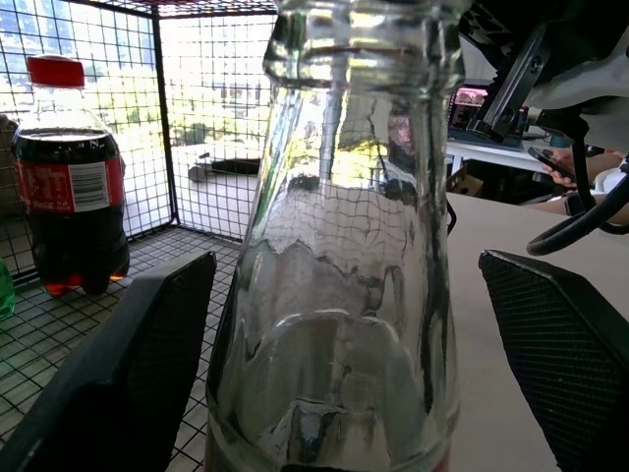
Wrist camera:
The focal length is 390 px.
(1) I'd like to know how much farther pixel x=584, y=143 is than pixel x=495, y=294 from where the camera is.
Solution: About 96 millimetres.
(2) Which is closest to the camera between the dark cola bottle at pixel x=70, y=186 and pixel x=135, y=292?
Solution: Pixel x=135, y=292.
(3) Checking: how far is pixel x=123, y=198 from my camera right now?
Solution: About 296 millimetres.
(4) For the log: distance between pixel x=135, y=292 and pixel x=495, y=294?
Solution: About 80 millimetres.
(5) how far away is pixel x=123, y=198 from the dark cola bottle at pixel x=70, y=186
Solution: About 44 millimetres.
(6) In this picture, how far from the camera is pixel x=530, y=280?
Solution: About 78 millimetres.
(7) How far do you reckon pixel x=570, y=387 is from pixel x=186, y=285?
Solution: About 72 millimetres.
